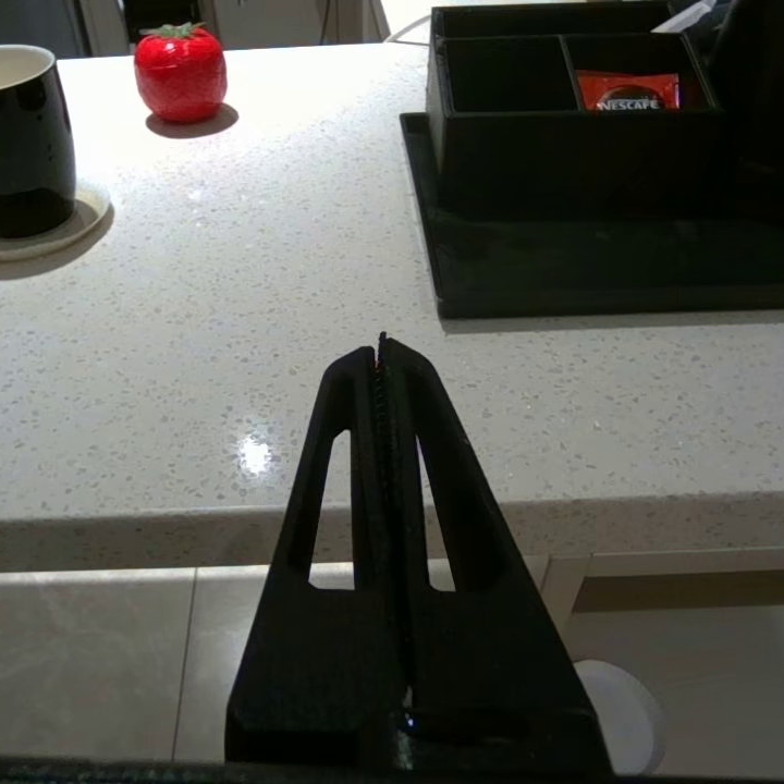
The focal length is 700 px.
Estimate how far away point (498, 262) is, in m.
0.39
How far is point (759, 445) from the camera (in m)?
0.29
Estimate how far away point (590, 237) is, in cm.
40.2
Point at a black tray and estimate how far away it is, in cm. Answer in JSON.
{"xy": [514, 268], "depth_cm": 38.3}
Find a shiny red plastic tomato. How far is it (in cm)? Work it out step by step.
Pixel: (180, 63)
Edges: (136, 79), (225, 67)
Size in the image = sqrt((225 - 136)**2 + (79 - 67)**2) = 90 px
Physical size ~ 7.0 cm
Distance = focal length * physical size / size in the image = 700 * 7.0 / 90 = 54.4 cm
